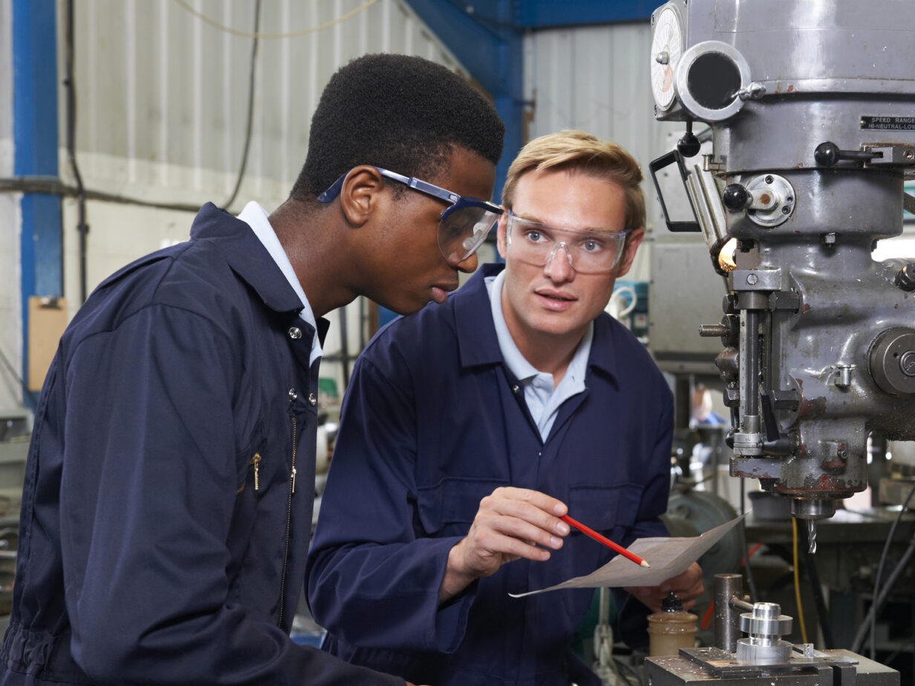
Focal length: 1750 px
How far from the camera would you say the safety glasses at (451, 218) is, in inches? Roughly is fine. 78 in
